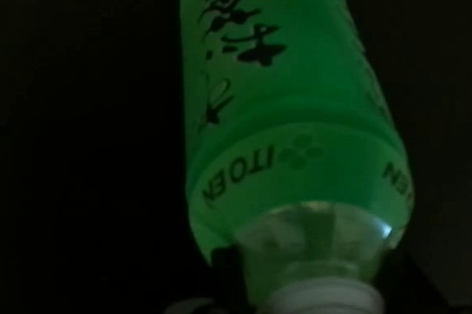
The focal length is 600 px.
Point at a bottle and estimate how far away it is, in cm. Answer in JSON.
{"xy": [296, 160], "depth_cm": 15.6}
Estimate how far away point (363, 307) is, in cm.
14.1
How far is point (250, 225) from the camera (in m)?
0.157
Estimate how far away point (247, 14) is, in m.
0.198
